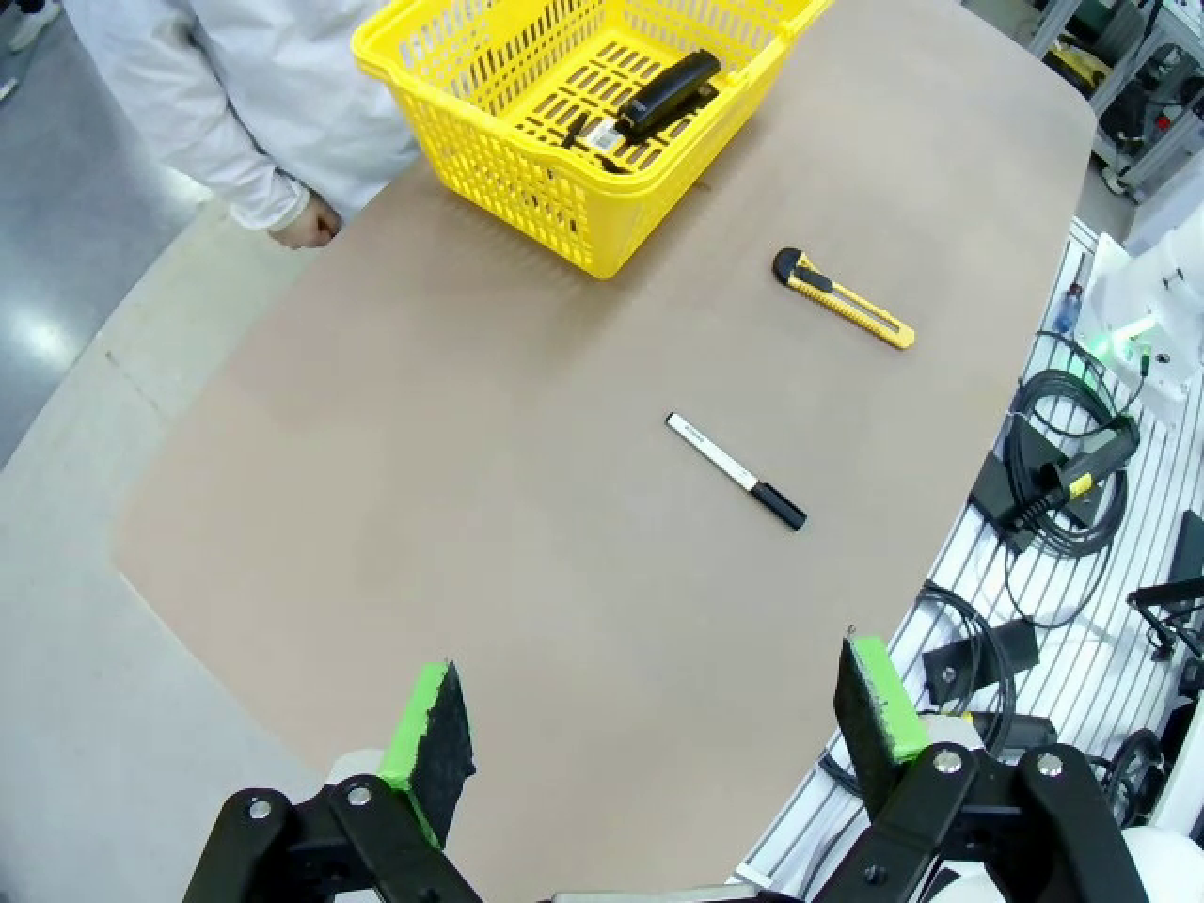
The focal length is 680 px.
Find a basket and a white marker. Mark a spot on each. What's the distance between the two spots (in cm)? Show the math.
Basket: at (491, 79), depth ≈ 54.8 cm
White marker: at (792, 516), depth ≈ 51.9 cm
Offset in the image plane ≈ 46.1 cm
Depth offset = 54.8 − 51.9 = 2.9 cm
Straight-line distance = √(offset in the image plane² + depth offset²) = √(46.1² + 2.9²) = 46.2 cm
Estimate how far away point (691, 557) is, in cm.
51.6
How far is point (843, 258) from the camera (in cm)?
59.0
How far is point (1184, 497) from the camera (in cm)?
70.3
